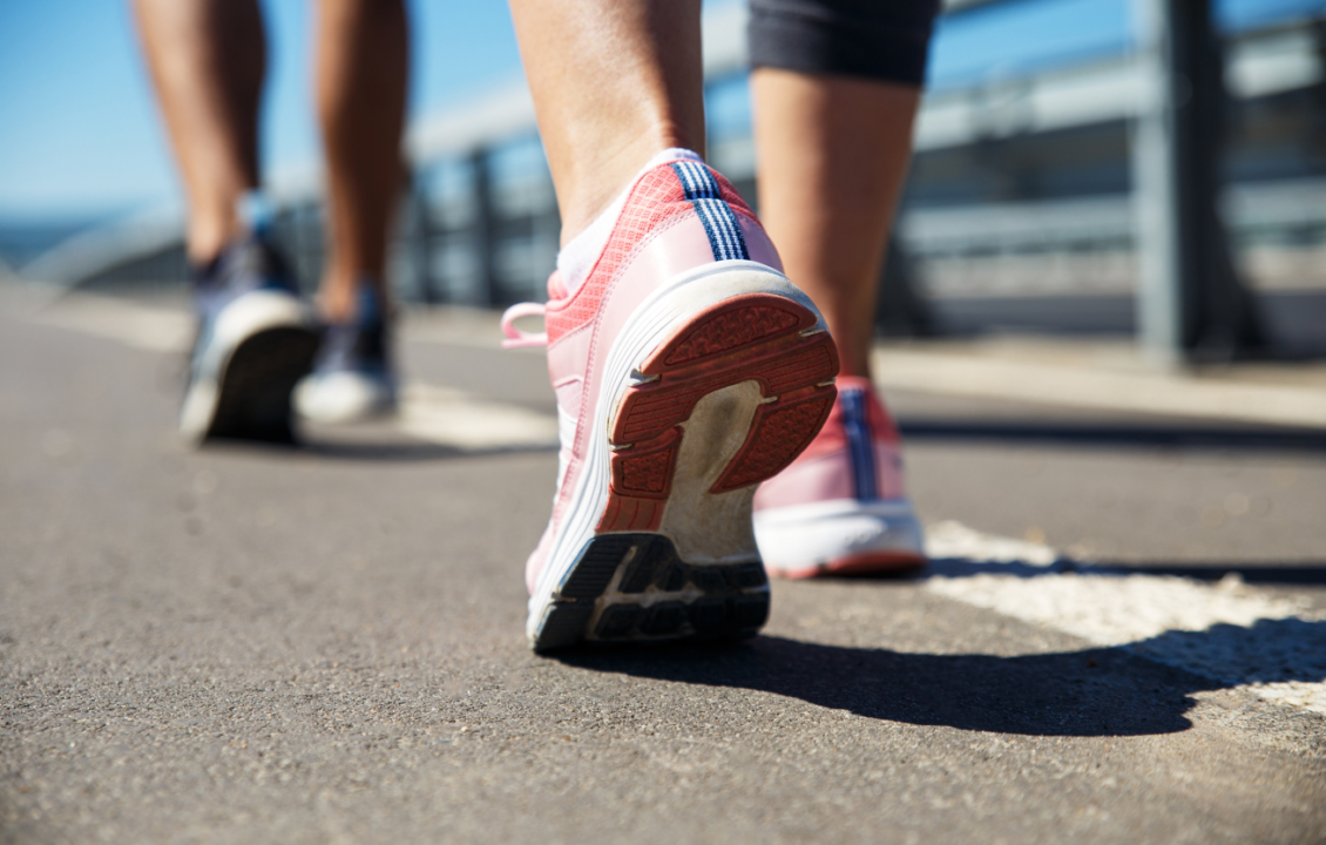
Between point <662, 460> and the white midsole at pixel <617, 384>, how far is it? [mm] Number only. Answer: 37
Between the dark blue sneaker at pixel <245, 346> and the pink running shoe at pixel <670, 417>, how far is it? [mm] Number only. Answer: 635
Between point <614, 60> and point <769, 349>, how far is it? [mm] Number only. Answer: 145
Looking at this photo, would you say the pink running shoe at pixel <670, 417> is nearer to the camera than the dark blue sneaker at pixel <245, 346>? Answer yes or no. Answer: yes
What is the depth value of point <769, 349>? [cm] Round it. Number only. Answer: 64
